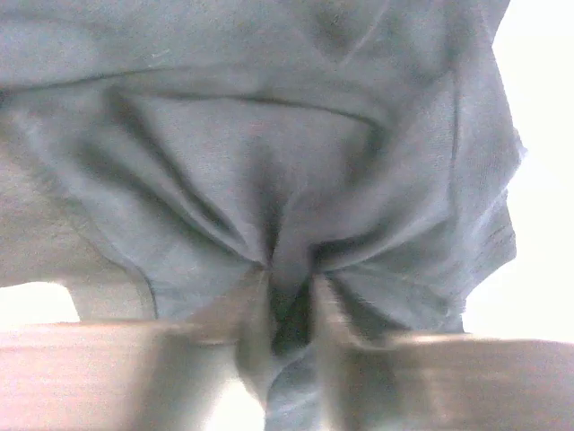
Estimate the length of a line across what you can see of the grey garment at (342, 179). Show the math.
Real size ≈ 17.2 cm
Edge pixels: (46, 179), (509, 179)
Apparent size = 509 - 46 = 463 px
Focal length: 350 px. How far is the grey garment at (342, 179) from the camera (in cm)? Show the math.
Depth = focal length * real size / apparent size = 350 * 17.2 / 463 = 13.0 cm
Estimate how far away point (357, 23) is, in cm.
11.0
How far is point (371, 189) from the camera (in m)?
0.127
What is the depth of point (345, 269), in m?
0.137
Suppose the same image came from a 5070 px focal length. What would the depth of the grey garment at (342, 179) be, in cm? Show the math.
Depth = focal length * real size / apparent size = 5070 * 17.2 / 463 = 188.3 cm
